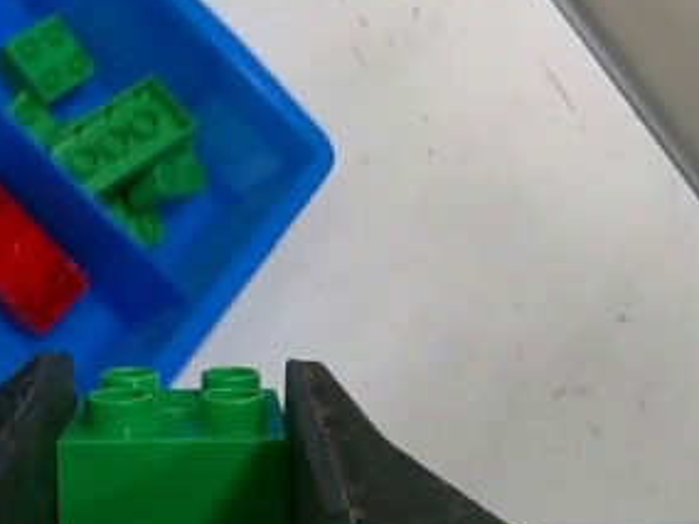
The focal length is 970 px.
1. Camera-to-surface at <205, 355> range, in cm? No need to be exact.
45 cm.
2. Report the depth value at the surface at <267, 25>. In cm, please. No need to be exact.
53 cm.
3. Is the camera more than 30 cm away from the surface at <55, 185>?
Yes.
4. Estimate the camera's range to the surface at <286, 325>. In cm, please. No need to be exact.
48 cm.
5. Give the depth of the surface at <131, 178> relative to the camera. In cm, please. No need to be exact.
40 cm.
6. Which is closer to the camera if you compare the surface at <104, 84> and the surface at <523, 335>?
The surface at <104, 84>.
